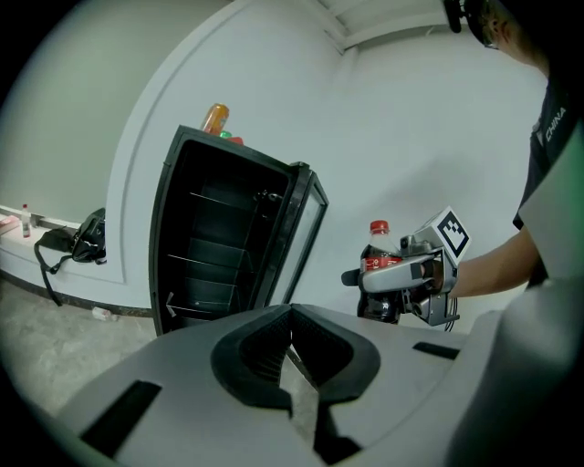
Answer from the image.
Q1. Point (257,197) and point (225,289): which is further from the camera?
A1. point (225,289)

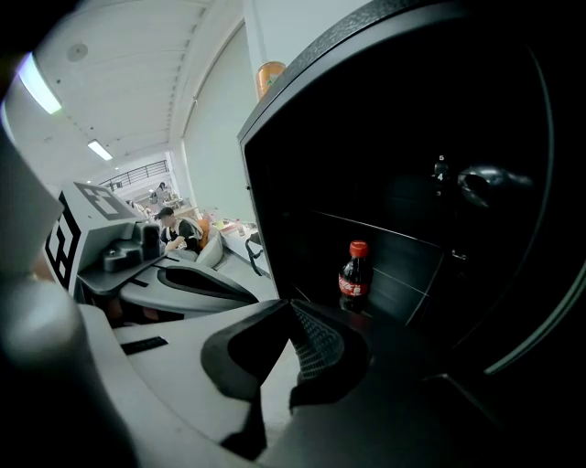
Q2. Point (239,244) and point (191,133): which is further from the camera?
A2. point (191,133)

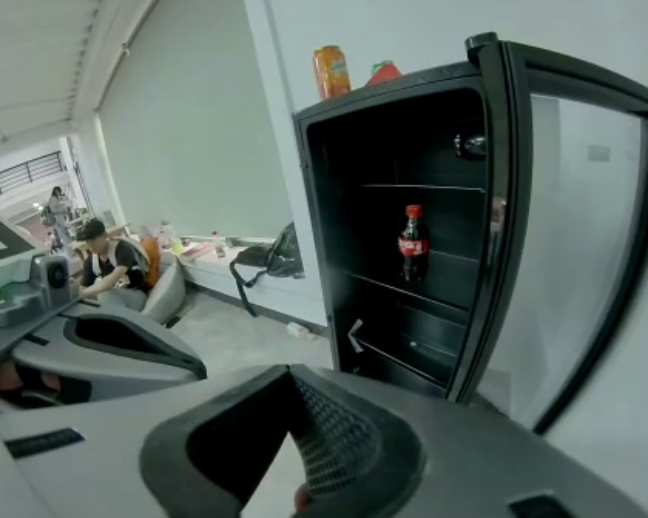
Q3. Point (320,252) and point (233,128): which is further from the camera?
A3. point (233,128)

